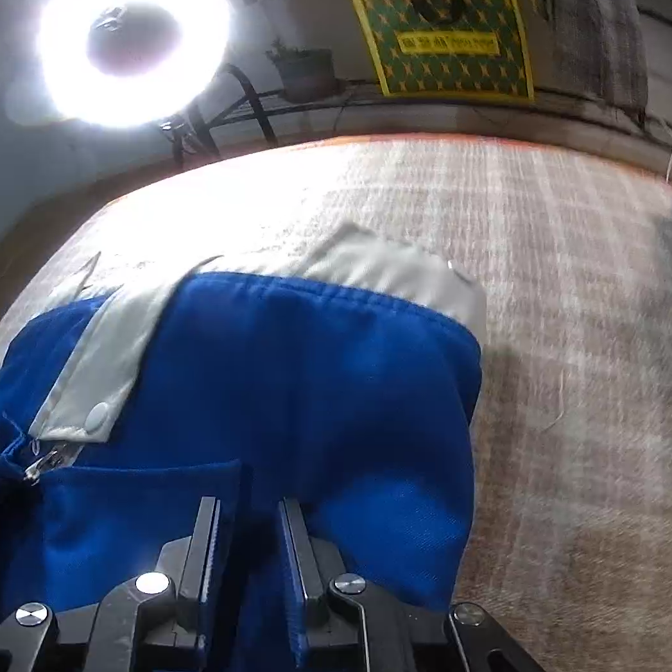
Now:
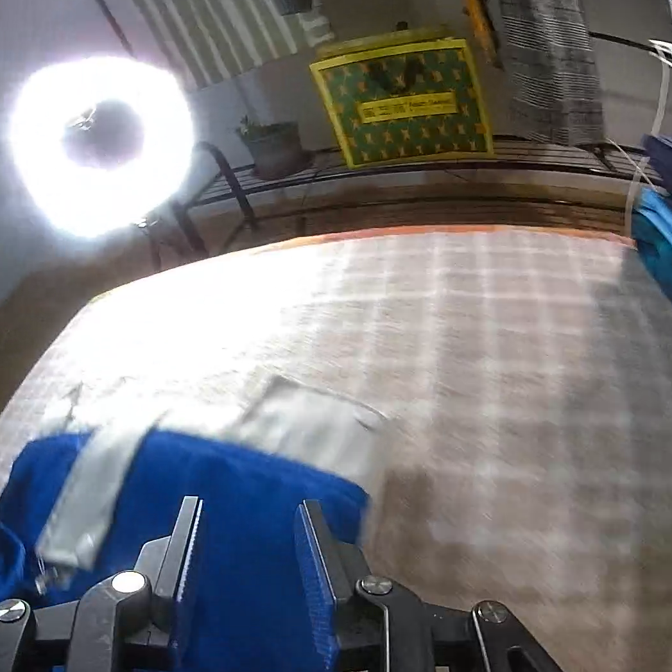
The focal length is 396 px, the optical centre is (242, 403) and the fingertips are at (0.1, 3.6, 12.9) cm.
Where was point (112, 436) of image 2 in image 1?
[137, 289]
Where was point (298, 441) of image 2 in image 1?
[386, 278]
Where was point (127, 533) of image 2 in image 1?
[157, 398]
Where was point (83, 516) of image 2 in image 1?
[96, 380]
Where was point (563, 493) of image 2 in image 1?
[654, 394]
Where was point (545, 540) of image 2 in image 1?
[643, 440]
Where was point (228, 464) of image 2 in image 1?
[301, 299]
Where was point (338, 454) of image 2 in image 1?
[438, 294]
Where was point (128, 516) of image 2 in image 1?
[158, 377]
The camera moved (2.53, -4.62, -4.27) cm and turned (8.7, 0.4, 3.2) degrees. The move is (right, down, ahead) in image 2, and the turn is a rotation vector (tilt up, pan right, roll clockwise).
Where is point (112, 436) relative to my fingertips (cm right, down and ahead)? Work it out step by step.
Same point in image 1: (137, 289)
Lens distortion: small
Without the rotation = (137, 289) rotated by (-8.7, -0.4, -3.2) degrees = (133, 358)
Shift in y = 358 - 436 = -78 px
Pixels from centre = 358 - 403 = -45 px
Depth = (focal length × move down - pixels from centre × move ahead) / shift = (396 × (-4.62) - (-45) × (-4.27)) / (-78) = (-1829.52 - 192.15) / (-78) = -2021.67 / (-78) = 25.9 cm
Right of the camera ≈ -8.9 cm
Down from the camera ≈ 2.2 cm
From the fingertips = (right, down, depth) - fingertips = (-8.9, 2.2, 25.9) - (0.1, 3.6, 12.9) = (-9.0, -1.4, 13.0) cm
Would the fingertips close on that exact spot? no
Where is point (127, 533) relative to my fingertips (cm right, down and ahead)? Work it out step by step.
Same point in image 1: (157, 398)
Lens distortion: too large to triangulate
Depth ≈ 20.6 cm
Right of the camera ≈ -6.5 cm
Down from the camera ≈ 7.3 cm
From the fingertips = (right, down, depth) - fingertips = (-6.5, 7.3, 20.6) - (0.1, 3.6, 12.9) = (-6.6, 3.7, 7.7) cm
Would the fingertips close on that exact spot? no
